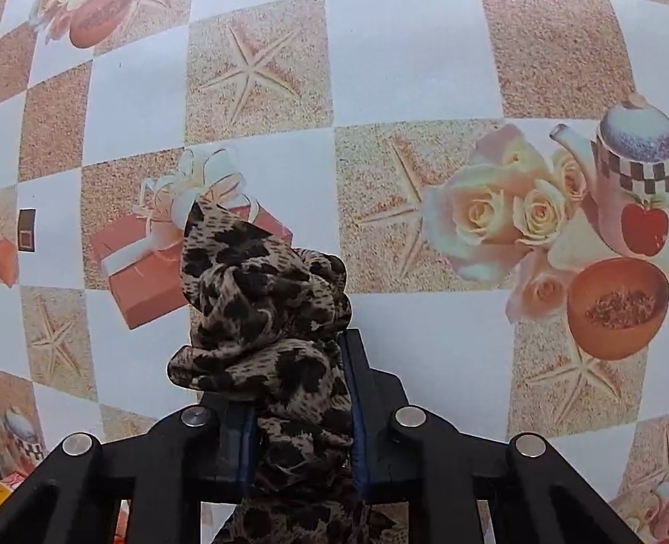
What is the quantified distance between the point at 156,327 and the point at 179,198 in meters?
0.060

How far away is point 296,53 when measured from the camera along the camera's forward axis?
0.469ft

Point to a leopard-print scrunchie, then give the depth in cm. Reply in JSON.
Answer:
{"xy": [278, 378], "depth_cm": 8.1}

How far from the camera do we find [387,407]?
87mm

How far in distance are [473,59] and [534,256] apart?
0.079 meters

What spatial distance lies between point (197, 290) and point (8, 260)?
0.199 meters

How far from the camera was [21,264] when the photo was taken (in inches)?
7.21

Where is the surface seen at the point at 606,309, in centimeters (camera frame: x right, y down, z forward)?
(10.8, 1.7, 12.9)

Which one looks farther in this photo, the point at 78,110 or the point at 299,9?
the point at 78,110

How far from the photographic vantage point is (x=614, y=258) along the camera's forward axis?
0.415ft

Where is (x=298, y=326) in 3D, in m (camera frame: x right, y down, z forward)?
(-0.008, 0.013, 0.090)

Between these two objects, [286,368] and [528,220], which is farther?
[528,220]

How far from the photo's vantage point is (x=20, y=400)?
19.4 cm

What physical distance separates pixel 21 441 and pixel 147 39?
0.924 feet

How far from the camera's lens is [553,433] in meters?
0.135

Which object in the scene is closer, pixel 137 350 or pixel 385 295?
pixel 385 295

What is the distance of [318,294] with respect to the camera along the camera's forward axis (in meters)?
0.094

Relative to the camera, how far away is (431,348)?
0.470 feet
